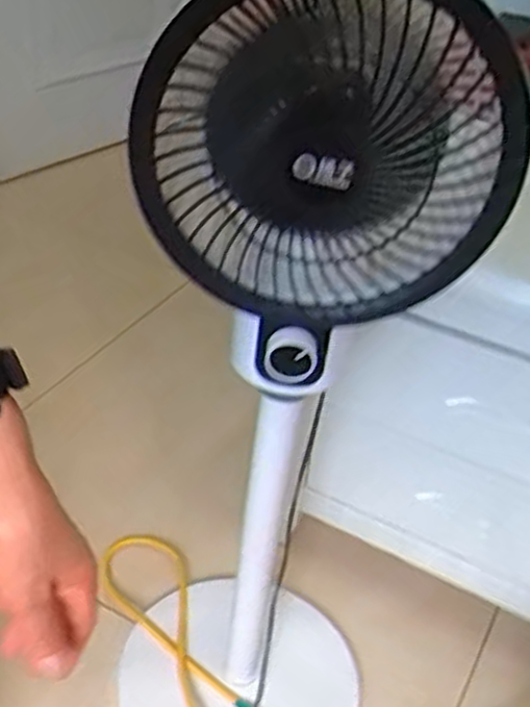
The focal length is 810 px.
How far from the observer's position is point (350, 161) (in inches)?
18.46

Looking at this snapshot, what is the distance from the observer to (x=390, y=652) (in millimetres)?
1011

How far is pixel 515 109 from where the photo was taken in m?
0.46

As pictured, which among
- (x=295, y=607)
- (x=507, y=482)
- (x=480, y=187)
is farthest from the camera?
(x=295, y=607)

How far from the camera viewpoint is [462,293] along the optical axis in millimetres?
768

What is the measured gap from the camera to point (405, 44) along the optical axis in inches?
17.35

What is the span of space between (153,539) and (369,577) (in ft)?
0.95

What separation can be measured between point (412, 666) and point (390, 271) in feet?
2.19

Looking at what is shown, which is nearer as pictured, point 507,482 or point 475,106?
point 475,106

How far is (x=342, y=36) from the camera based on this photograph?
438 mm

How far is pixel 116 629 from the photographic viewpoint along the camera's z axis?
94.0cm

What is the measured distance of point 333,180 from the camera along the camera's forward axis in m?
0.47

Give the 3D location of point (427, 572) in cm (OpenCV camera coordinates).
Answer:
(19.8, 26.8, 98.2)

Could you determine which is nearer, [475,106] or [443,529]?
[475,106]

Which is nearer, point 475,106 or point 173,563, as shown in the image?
point 475,106

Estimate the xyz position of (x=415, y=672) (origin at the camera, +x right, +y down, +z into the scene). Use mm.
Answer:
(189, 399, 994)

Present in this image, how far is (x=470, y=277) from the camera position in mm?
748

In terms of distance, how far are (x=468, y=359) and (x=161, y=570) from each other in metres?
0.48

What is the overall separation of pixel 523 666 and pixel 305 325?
2.004 feet

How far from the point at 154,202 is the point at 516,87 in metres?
0.21

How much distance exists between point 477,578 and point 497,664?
114 mm

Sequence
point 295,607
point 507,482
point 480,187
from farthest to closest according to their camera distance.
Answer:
point 295,607, point 507,482, point 480,187

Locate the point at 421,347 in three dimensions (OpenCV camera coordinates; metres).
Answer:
(0.156, -0.005, 0.827)
